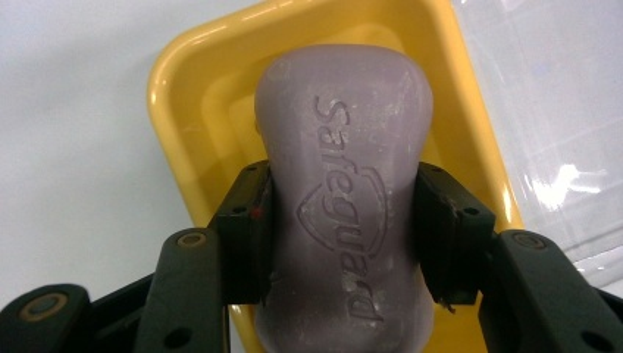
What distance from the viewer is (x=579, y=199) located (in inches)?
5.23

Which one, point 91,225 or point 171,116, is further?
point 91,225

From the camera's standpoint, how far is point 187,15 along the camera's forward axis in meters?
0.123

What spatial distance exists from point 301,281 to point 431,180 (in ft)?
0.140

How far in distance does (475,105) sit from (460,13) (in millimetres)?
55

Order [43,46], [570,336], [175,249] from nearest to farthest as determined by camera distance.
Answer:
[570,336]
[175,249]
[43,46]

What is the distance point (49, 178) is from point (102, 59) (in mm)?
52

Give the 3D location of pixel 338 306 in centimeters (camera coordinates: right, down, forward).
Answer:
(0.7, 3.2, 7.8)

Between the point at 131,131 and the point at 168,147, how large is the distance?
0.045 m

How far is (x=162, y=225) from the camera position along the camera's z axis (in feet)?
0.427

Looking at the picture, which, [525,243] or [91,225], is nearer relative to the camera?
[525,243]

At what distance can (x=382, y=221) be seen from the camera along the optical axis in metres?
0.079

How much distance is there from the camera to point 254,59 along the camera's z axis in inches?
4.20

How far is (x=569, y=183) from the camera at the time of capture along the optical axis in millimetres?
132

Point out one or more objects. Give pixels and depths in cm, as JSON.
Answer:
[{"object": "yellow soap dish", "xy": [182, 94], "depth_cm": 9.9}, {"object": "pale purple soap bar", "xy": [341, 199], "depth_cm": 7.9}]

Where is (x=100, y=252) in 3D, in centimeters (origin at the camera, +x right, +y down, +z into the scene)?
(-8.7, 3.1, 13.1)

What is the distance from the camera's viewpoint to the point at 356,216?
3.09 inches

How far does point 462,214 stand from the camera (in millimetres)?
70
